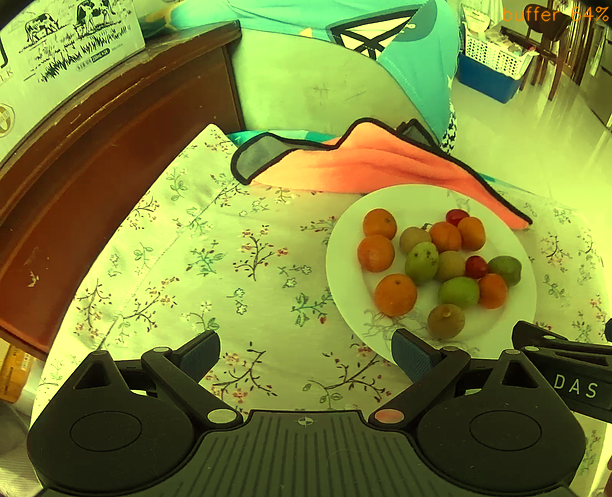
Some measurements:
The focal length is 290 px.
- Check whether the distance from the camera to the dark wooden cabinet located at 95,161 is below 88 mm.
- nope
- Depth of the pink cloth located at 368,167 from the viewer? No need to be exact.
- Maybe 301 mm.
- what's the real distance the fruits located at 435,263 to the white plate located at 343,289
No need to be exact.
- I'd say 79 mm.
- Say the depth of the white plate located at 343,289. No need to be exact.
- Roughly 230 mm from the viewpoint.
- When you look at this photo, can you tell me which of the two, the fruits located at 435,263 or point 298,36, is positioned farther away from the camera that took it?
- Point 298,36, by depth.
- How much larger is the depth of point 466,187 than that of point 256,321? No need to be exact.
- By about 56 mm.
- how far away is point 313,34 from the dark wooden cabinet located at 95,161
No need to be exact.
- My estimate is 296 mm.
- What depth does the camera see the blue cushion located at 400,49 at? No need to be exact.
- About 253 mm from the camera.
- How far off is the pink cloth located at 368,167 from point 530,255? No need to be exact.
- It's about 214 mm.
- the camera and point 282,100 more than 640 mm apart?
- nope
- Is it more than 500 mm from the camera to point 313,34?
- nope
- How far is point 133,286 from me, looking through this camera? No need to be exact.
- I'd say 262 mm.
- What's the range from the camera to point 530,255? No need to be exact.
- 248 mm or so.
